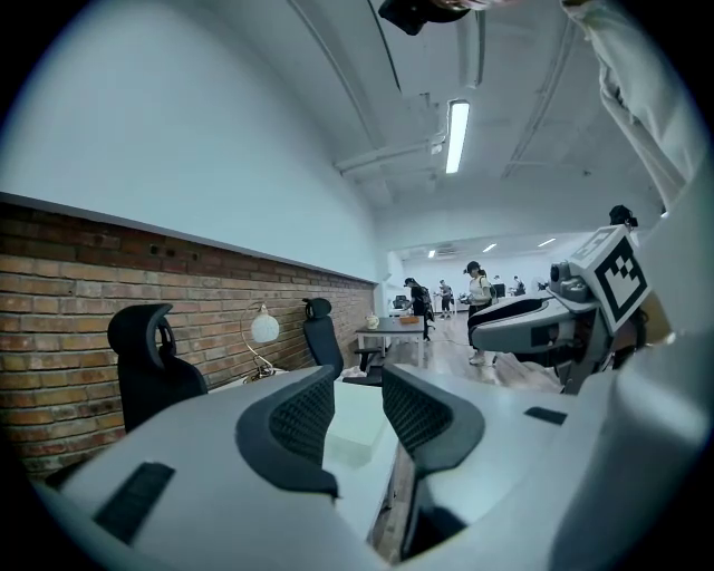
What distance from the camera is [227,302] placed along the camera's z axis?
0.742m

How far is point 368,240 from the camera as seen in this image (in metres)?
2.881

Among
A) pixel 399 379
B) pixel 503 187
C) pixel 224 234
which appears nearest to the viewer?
pixel 399 379

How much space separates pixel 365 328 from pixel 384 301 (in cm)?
133.9

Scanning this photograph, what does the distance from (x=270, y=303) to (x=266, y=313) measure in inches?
13.01

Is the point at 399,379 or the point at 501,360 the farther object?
the point at 501,360

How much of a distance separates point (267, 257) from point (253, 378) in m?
0.665

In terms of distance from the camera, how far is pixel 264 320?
0.693 m

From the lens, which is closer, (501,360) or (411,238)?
(501,360)

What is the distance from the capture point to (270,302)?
3.355 feet

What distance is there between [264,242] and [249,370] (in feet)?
2.411

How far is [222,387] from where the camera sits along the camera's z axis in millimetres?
598

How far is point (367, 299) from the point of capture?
299.3 cm

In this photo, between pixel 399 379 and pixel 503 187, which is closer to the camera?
pixel 399 379

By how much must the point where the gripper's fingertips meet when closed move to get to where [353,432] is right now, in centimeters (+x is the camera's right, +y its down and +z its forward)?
(-2.0, 33.7, 25.1)

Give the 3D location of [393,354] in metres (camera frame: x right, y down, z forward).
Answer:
(0.674, 1.312, 3.011)

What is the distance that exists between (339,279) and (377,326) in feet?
2.579

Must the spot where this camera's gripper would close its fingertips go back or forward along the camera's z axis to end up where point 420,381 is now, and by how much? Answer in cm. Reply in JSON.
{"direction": "back", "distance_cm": 3.7}

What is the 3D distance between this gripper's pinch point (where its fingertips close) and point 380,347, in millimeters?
3146

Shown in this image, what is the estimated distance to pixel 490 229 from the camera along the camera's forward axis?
8.854 ft

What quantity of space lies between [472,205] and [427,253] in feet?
8.151

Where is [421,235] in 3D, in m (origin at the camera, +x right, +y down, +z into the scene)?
(1.270, -0.981, 3.175)

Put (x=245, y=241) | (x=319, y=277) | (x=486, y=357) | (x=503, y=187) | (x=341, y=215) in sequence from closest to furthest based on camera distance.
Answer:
(x=245, y=241), (x=319, y=277), (x=341, y=215), (x=486, y=357), (x=503, y=187)

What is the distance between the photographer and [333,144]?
1776mm

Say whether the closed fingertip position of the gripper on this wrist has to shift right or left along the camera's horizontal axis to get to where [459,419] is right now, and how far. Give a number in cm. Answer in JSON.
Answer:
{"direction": "right", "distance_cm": 2.7}

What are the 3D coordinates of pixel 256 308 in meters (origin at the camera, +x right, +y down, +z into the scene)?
(-0.607, 0.141, 0.915)

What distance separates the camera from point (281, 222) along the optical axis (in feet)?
3.263
